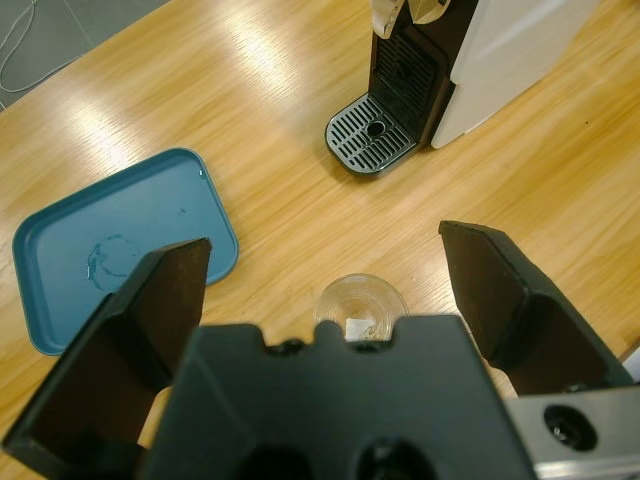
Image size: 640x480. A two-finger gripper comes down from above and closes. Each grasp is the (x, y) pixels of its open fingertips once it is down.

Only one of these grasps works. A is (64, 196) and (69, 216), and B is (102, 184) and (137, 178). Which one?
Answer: A

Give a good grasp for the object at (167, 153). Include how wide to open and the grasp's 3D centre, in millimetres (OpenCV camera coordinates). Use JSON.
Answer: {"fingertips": [[95, 178], [105, 202]], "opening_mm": 37, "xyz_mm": [-266, -81, 347]}

